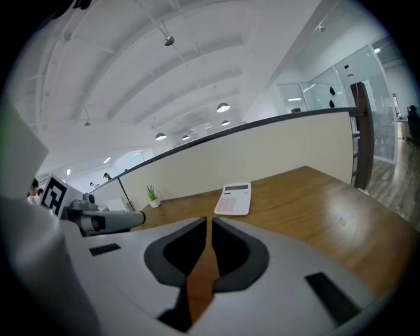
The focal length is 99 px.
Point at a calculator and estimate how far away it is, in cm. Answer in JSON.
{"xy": [234, 199], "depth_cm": 33.8}
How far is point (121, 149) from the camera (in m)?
4.019
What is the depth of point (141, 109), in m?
3.193
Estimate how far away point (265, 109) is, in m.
3.116
